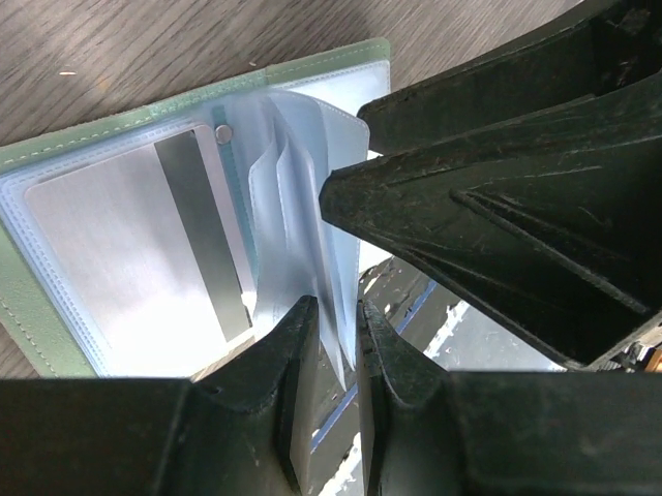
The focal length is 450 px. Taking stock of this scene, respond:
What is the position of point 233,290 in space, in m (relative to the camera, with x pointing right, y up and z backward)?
(-0.040, -0.018, -0.184)

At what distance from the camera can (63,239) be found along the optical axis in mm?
133

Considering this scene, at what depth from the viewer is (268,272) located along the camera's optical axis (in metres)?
0.164

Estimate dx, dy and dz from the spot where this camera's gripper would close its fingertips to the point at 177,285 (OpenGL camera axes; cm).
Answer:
(-5.8, 0.5, -1.6)

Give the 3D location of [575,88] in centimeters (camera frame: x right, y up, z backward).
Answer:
(7.2, 4.7, -12.9)

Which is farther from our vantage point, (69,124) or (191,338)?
(191,338)

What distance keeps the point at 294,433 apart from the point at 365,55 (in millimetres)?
155

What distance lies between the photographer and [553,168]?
91 mm

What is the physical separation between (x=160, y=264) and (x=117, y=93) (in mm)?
58

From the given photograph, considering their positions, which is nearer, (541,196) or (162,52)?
(541,196)

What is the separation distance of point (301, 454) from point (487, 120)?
11.1 cm

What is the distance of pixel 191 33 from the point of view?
13.6cm

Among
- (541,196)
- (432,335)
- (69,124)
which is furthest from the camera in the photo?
(432,335)

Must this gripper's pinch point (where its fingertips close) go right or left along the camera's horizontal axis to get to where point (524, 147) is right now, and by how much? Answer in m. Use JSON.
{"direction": "right", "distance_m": 0.038}

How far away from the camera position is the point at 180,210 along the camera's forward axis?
0.155 meters

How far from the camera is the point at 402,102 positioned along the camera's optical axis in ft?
0.464

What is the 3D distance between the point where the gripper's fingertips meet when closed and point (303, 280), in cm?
1.5

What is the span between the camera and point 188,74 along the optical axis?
140mm

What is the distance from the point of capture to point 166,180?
14.8 centimetres

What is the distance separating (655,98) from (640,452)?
0.242 feet

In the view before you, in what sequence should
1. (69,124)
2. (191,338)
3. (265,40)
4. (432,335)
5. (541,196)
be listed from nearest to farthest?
1. (541,196)
2. (69,124)
3. (265,40)
4. (191,338)
5. (432,335)

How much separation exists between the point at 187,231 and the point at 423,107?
91 mm

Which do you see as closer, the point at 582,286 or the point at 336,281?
the point at 582,286

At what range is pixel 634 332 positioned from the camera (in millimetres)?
96

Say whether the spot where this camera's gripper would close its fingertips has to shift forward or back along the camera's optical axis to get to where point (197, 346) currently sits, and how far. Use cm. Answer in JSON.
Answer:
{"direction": "forward", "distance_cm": 3.3}

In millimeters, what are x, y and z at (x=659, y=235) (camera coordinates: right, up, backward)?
(71, 3, -94)

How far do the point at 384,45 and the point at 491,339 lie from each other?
0.974 ft
